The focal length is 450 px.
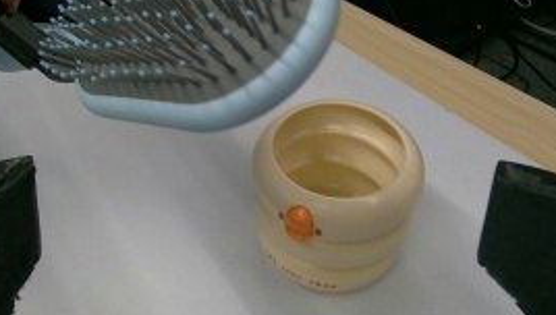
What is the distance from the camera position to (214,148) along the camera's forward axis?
411 millimetres

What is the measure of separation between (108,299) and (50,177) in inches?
5.53

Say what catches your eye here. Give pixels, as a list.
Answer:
- cream ribbed cup [337, 193]

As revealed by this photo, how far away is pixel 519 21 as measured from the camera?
1.675 m

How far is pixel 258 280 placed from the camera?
328 millimetres

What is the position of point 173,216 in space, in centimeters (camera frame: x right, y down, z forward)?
(-8.6, 4.8, 36.3)

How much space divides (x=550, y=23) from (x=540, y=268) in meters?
1.882

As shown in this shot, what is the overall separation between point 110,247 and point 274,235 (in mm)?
140

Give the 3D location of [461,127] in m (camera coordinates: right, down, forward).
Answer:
(0.161, -0.027, 0.427)

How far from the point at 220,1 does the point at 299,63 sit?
0.031 m

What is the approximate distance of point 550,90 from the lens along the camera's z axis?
4.896 feet

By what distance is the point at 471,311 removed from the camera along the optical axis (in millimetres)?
318

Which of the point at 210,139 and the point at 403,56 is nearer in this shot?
the point at 210,139

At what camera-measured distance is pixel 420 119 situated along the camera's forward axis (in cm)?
43.6

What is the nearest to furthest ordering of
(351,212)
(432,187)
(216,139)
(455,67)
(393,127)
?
1. (351,212)
2. (393,127)
3. (432,187)
4. (216,139)
5. (455,67)

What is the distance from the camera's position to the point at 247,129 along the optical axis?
0.429m

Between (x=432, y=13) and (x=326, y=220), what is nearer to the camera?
(x=326, y=220)

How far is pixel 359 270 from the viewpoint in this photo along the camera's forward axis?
0.980 ft
